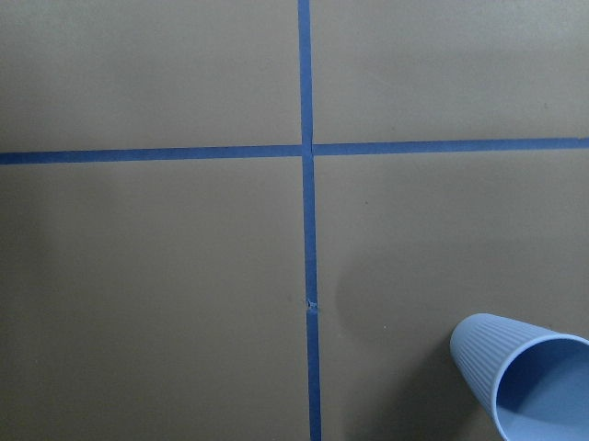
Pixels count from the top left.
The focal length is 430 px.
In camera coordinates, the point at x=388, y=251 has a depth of 370 mm.
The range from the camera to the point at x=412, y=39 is 360 mm.
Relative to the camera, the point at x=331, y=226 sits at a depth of 368 mm.
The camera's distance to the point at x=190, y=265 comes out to 368 mm.
